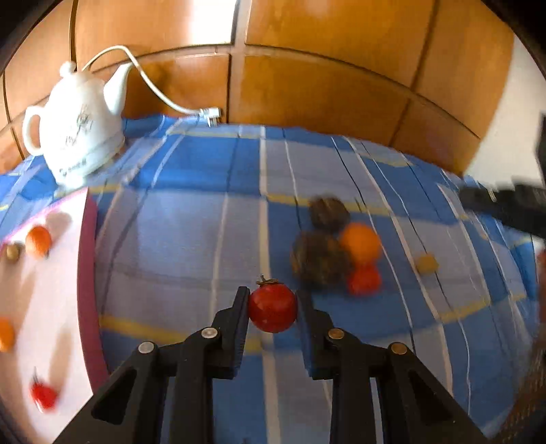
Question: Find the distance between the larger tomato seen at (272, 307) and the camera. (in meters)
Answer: About 0.104m

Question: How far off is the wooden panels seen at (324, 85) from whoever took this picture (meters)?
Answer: About 0.324m

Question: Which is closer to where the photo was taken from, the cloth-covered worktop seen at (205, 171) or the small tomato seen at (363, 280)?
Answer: The small tomato

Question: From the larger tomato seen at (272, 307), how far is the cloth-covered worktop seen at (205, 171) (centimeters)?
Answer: About 20.3cm

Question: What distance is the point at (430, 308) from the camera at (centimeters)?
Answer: About 16.5cm

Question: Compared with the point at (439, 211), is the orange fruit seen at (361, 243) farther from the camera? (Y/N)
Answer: N

